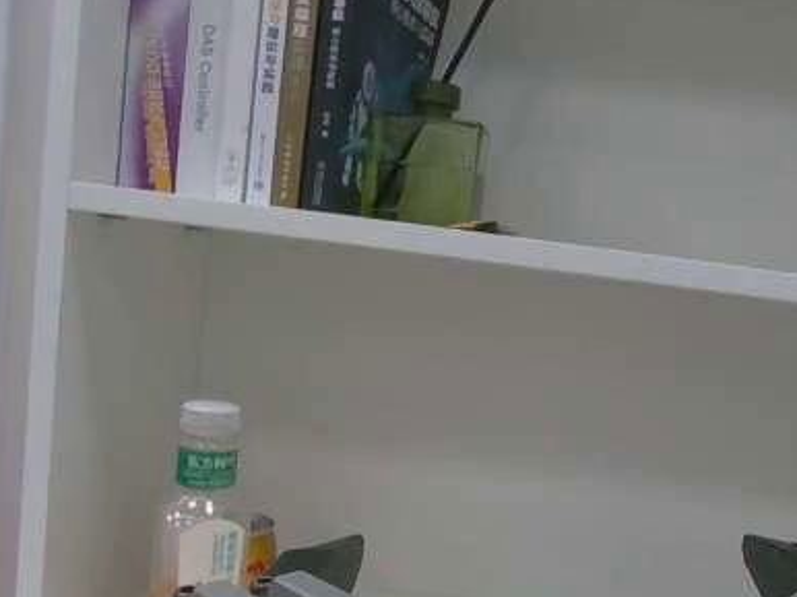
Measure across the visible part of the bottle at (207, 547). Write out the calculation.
Real size ≈ 5.8 cm
Edge pixels: (156, 542), (242, 552)
Size in the image = √((242 - 156)² + (552 - 542)²) = 87 px
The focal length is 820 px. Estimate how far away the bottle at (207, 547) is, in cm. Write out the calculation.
Depth = focal length · real size / size in the image = 820 · 5.8 / 87 = 54.7 cm
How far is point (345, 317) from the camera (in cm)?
77.8
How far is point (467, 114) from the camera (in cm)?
75.6
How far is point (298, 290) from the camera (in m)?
0.777
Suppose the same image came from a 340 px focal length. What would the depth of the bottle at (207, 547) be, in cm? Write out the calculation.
Depth = focal length · real size / size in the image = 340 · 5.8 / 87 = 22.7 cm
